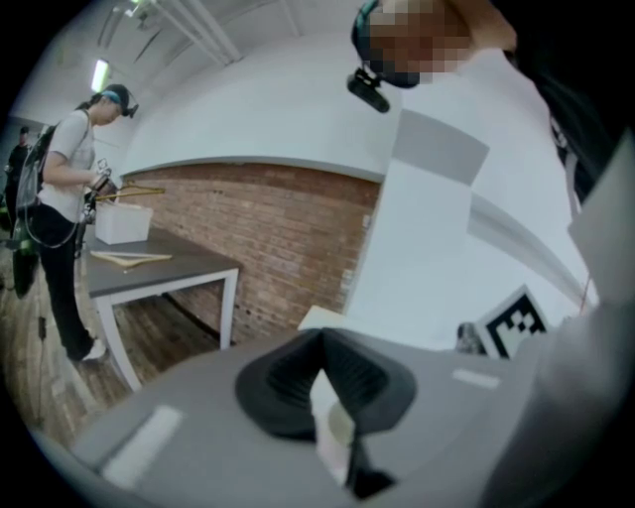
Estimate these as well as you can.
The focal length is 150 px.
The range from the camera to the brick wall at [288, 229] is 84.7 centimeters.
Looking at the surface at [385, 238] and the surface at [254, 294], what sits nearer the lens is the surface at [385, 238].
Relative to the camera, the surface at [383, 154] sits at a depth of 59.7 centimeters.
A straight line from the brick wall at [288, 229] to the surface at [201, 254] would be 61.7 centimeters long.
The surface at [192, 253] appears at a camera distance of 80.4 centimeters.
